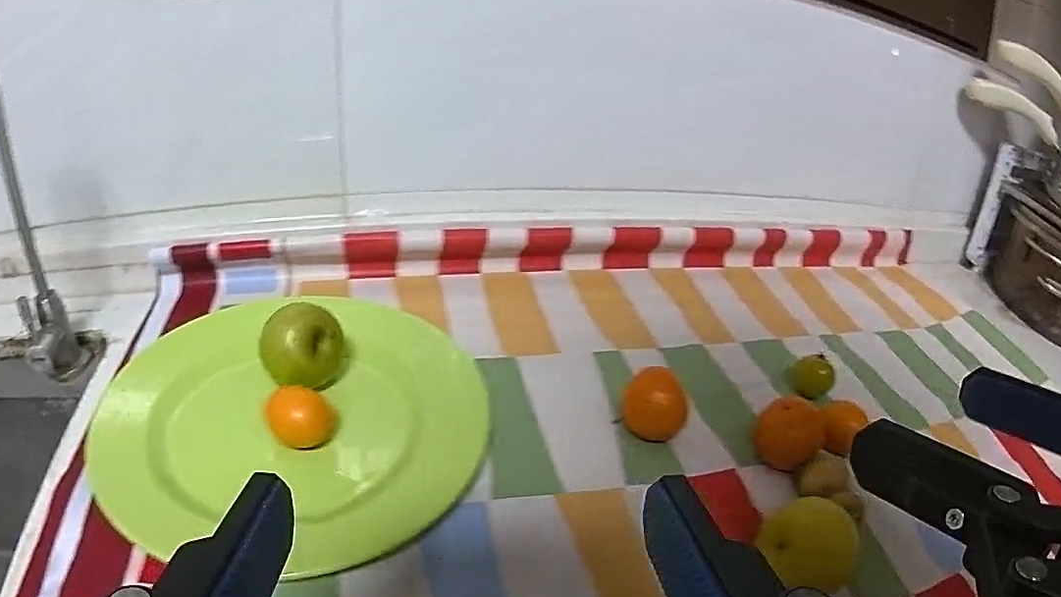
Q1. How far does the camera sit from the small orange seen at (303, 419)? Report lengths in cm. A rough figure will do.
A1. approximately 29 cm

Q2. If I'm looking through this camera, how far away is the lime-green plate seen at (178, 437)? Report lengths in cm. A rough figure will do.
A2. approximately 30 cm

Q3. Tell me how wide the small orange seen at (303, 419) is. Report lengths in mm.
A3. approximately 36 mm

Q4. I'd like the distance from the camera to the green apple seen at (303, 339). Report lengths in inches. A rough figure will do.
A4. approximately 13 in

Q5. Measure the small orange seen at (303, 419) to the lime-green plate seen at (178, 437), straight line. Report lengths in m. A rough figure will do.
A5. approximately 0.08 m

